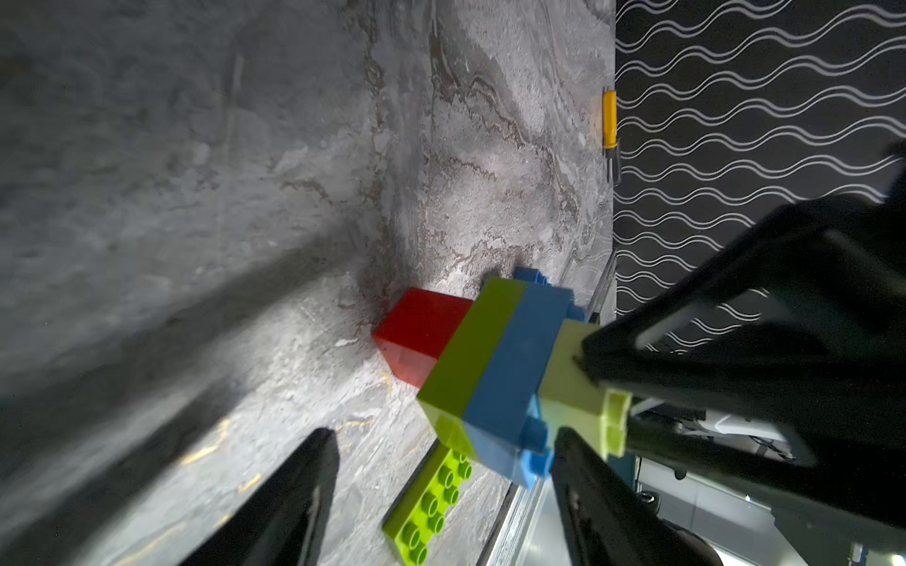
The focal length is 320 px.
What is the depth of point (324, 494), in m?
0.090
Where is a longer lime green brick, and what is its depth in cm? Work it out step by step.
Location: (590, 407)
Opposite edges: (541, 383), (631, 395)
Size in pixels = √((631 - 541)² + (395 - 383)²) = 91 px
Physical size ≈ 2.8 cm
Distance = focal length × physical size / size in pixels = 320 × 2.8 / 91 = 9.8 cm
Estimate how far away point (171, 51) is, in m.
0.082
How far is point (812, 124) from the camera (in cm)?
44.9
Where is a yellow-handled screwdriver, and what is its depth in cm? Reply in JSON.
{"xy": [608, 112], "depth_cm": 46.7}
